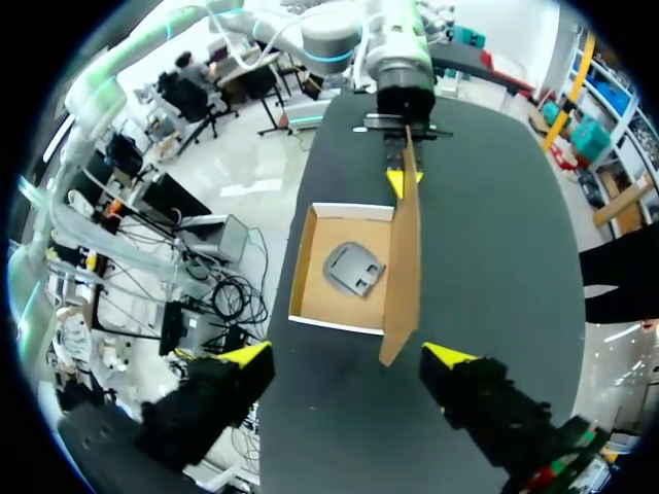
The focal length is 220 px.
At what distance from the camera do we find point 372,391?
0.297 m

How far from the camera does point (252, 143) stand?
167.3 cm

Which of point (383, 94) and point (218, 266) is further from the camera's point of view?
point (218, 266)

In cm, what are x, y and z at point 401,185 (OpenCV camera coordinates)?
(7.3, -10.0, 25.8)

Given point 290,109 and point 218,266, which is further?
point 290,109

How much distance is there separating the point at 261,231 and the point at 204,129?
236.3cm

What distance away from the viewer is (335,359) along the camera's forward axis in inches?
12.66

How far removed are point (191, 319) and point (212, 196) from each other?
1156mm

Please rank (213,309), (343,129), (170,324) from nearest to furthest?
(343,129), (170,324), (213,309)

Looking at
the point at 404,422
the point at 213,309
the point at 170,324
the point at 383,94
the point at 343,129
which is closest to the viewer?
the point at 383,94

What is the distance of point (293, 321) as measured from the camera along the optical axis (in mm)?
350

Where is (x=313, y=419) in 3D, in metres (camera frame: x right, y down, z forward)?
(-0.051, 0.261, 0.292)

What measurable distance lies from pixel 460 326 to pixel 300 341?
0.878ft

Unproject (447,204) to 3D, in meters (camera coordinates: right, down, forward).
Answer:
(0.202, -0.117, 0.377)

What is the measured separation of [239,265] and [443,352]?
1.245m

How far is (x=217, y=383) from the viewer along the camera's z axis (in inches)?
2.48

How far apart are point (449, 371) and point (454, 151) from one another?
0.517m

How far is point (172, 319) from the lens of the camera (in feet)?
2.488

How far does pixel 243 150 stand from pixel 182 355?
5.886 ft

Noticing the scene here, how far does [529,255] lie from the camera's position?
1.049 ft

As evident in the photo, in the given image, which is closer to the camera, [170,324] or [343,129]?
[343,129]

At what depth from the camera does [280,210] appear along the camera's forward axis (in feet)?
4.411

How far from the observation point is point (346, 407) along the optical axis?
29.4cm
